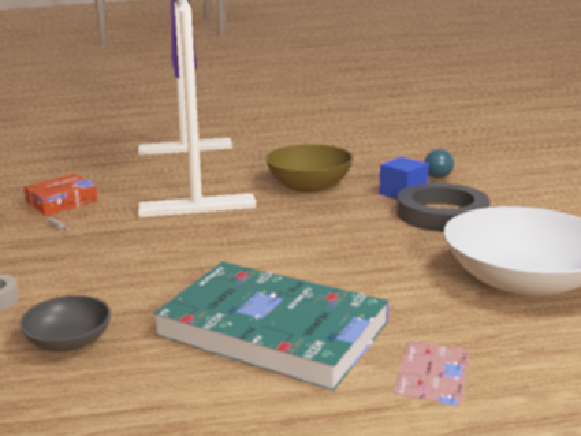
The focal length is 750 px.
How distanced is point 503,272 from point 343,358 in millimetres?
200

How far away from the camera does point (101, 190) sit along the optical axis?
1100 millimetres

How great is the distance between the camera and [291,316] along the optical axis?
2.332 feet

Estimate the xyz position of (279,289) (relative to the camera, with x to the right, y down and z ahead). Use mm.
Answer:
(-12, 72, 761)

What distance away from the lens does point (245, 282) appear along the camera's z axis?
774 mm

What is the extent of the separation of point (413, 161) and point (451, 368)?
434mm

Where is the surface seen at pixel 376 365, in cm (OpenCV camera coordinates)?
(7.5, 13.2, 68.2)

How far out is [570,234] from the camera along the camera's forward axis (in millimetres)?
866

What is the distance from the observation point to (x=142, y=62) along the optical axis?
2025 millimetres

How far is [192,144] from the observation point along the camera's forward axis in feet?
3.223

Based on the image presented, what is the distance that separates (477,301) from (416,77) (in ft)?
3.417

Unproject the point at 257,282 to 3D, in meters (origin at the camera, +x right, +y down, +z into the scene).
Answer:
(-0.034, 0.066, 0.774)

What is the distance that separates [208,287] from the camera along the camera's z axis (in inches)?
30.03

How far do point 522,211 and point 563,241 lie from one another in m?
0.054

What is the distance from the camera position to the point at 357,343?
0.686m

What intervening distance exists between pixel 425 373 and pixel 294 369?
0.113 metres

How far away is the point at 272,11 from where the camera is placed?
112.59 inches
